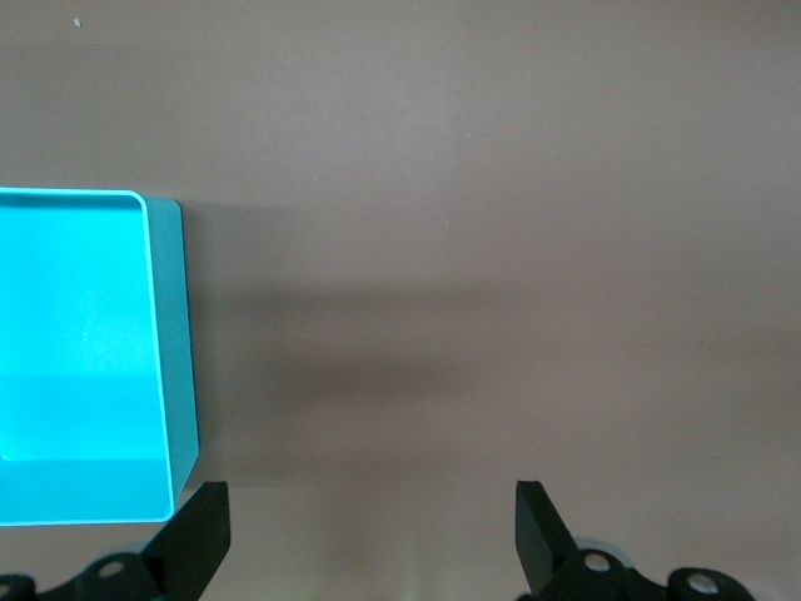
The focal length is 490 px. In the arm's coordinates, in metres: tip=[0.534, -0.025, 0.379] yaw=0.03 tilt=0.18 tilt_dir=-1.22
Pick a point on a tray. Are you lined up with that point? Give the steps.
Tray: pixel (173, 376)
Where the gripper would land: (374, 271)
Error right in the image ≈ -0.203 m
Error up in the image ≈ -0.086 m
Image right, in the arm's axes = (cos(yaw), sin(yaw)) = (cos(0.03), sin(0.03)) = (1.000, 0.030)
Image up, in the arm's axes = (-sin(yaw), cos(yaw)) = (-0.030, 1.000)
Move = error right × image right + error up × image up = -0.203 × (1.000, 0.030) + (-0.086) × (-0.030, 1.000) = (-0.200, -0.092) m
Target = tip + move = (0.534, -0.025) + (-0.200, -0.092) = (0.334, -0.117) m
Length of the move = √((-0.200)² + (-0.092)²) = 0.220 m
Lined up (within 0.02 m)? 0.220 ≥ 0.02, so no
